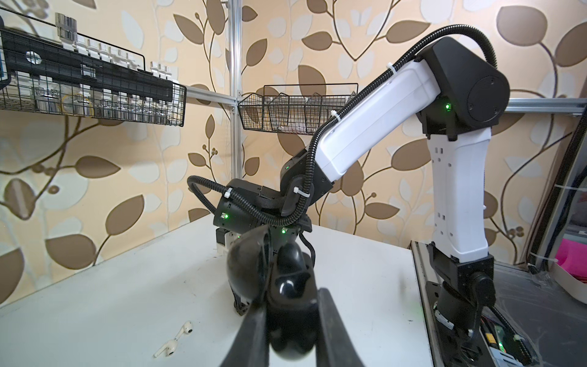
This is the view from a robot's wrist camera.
**Question:** Compared with point (71, 85), is the black charging case at (278, 286) closer to the camera? Yes or no?
**Answer:** yes

**Question:** At what distance from the camera does point (125, 324) appear?
**Answer:** I'd say 13.9 inches.

**Question:** What's the range from the camera to point (203, 323)?
**Answer:** It's about 14.2 inches away.

